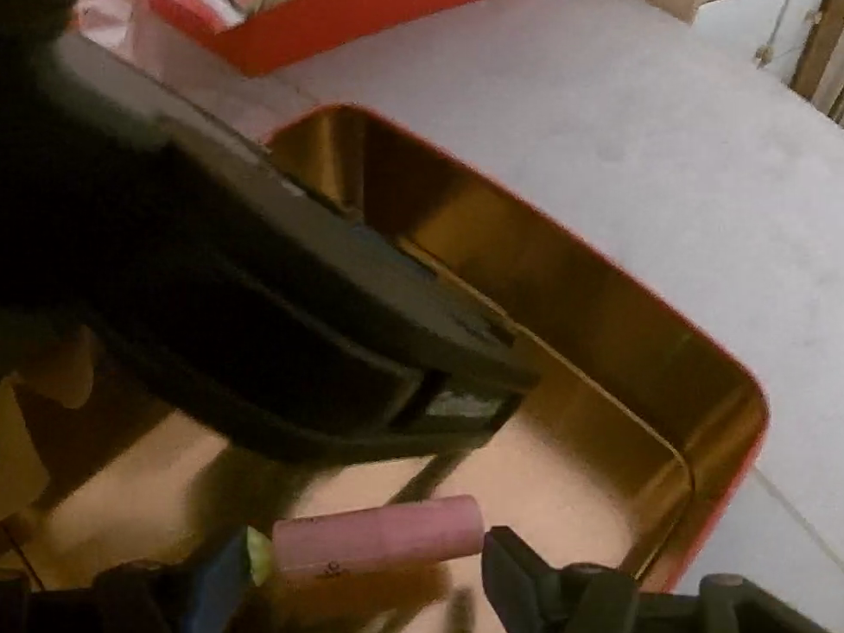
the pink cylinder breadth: 1.4 centimeters
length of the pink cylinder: 4.8 centimeters
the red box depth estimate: 33.3 centimeters
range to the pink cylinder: 14.3 centimeters
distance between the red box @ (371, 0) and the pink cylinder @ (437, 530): 32.6 centimeters
